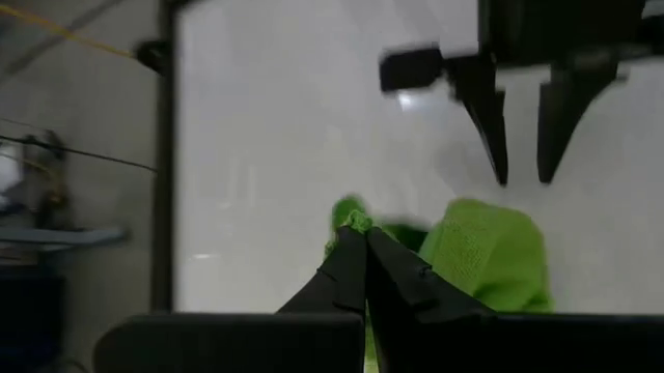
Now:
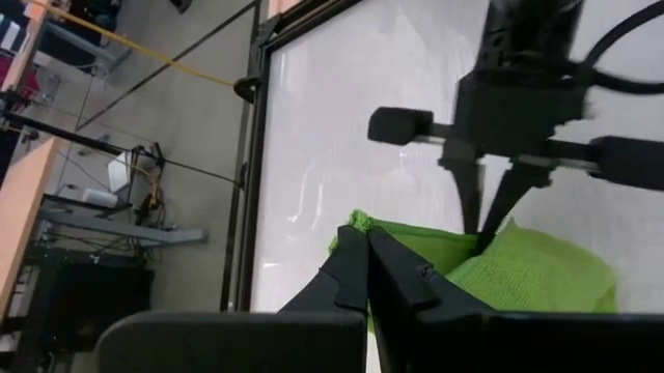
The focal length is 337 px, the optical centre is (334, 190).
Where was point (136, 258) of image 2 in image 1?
[39, 266]
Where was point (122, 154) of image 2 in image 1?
[10, 148]
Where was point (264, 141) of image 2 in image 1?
[175, 115]
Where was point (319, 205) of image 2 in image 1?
[245, 183]
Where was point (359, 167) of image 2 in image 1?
[288, 136]
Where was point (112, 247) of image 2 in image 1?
[5, 256]
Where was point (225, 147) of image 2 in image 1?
[140, 132]
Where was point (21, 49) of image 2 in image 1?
out of view
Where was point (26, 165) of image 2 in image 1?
out of view
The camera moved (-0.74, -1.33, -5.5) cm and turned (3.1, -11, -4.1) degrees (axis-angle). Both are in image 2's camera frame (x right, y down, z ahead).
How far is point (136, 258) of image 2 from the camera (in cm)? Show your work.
Match in image 1: (39, 266)
Lens distortion: small
With the camera's turn undone = (39, 266) rotated by (-3.1, 11, 4.1) degrees = (131, 257)
Parallax in x = 131 - 136 = -5 px, too small to triangulate
Depth by eye ~ 253.4 cm
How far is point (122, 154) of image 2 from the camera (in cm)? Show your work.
Match in image 1: (10, 148)
Lens distortion: small
With the camera's turn undone = (10, 148) rotated by (-3.1, 11, 4.1) degrees = (120, 153)
Parallax in x = 120 - 122 = -2 px, too small to triangulate
Depth by eye ~ 328.6 cm
